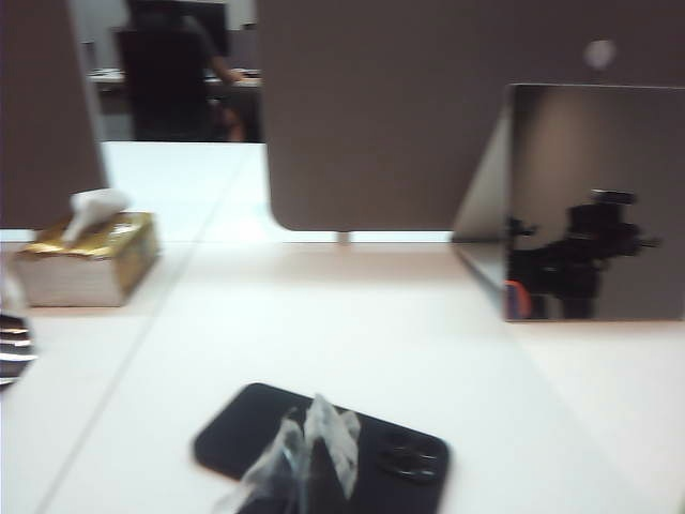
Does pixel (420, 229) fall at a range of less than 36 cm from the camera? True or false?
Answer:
False
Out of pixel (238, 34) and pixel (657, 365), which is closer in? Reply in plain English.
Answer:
Going with pixel (657, 365).
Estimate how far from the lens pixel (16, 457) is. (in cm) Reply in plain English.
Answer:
Its depth is about 32.1 cm.
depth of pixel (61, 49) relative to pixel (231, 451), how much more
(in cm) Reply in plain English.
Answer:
Roughly 21.2 cm farther from the camera.
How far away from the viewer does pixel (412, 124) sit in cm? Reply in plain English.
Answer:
About 60.6 cm from the camera.
